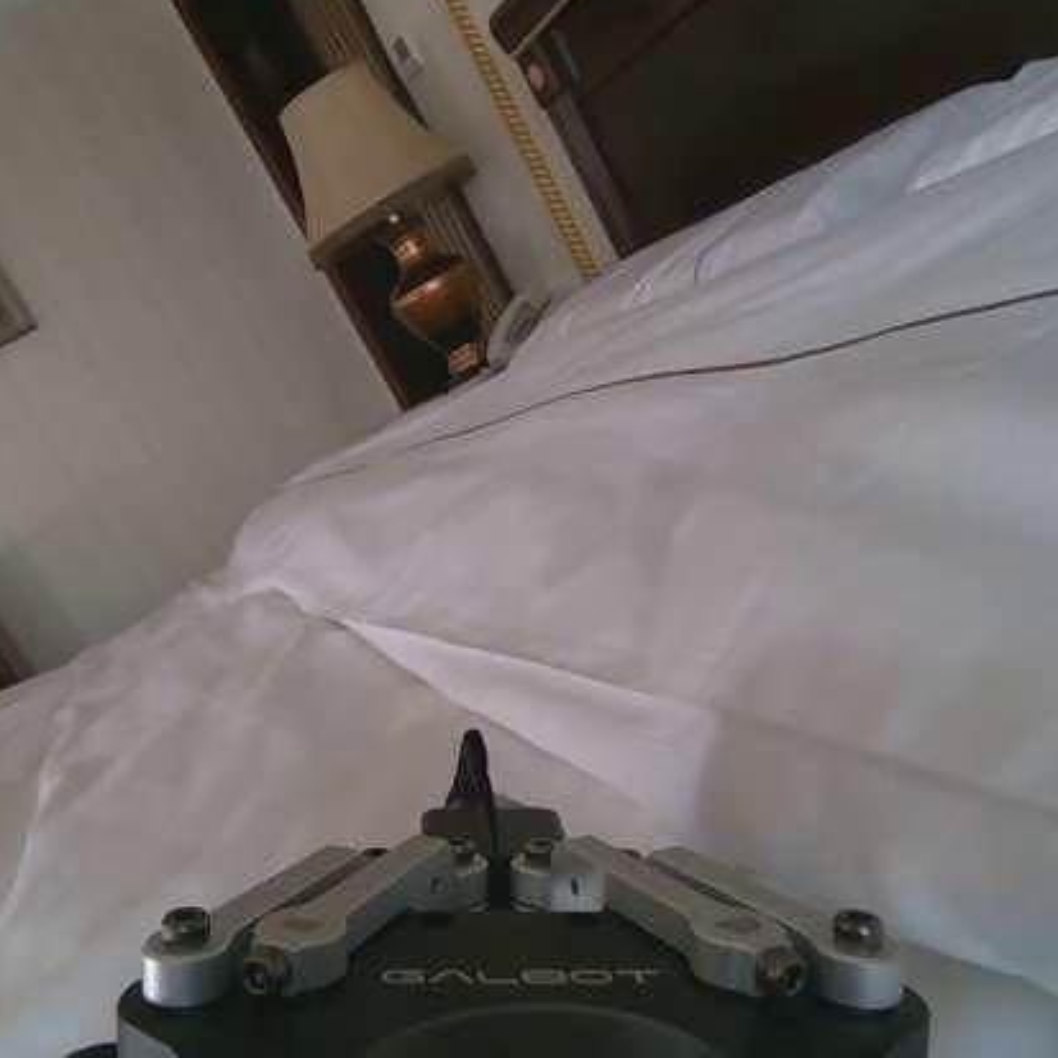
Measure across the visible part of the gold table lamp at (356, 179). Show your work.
Actual span ≈ 55.7 cm
Endpoints: (283, 115), (474, 281)
Span in pixels = √((474 − 283)² + (281 − 115)²) = 253 px
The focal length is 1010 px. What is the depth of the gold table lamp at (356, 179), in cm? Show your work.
Distance = focal length × actual span / span in pixels = 1010 × 55.7 / 253 = 222.4 cm
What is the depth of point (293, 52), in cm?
318.5
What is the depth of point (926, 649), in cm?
19.8
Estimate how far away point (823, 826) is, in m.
0.20
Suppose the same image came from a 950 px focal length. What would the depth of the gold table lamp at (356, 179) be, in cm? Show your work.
Distance = focal length × actual span / span in pixels = 950 × 55.7 / 253 = 209.2 cm
